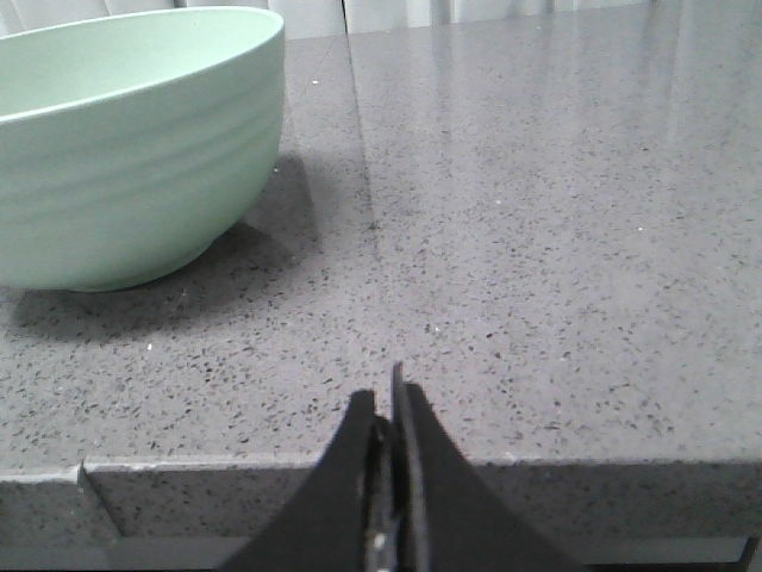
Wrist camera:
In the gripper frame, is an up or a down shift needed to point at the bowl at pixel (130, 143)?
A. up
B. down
A
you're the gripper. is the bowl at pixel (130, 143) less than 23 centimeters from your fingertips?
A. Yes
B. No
A
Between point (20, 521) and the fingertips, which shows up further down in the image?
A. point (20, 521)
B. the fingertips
A
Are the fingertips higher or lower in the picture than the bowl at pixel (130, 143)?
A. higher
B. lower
B
